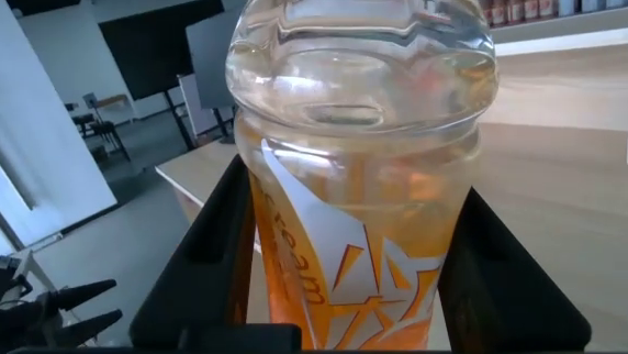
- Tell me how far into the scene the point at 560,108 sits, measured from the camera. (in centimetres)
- 59.3cm.
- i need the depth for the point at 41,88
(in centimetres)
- 263.7cm.
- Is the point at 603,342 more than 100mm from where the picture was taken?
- Yes.
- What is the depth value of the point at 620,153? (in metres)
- 0.487m.
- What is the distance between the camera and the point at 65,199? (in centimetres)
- 282.1cm.
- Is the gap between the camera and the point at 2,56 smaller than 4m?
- Yes.
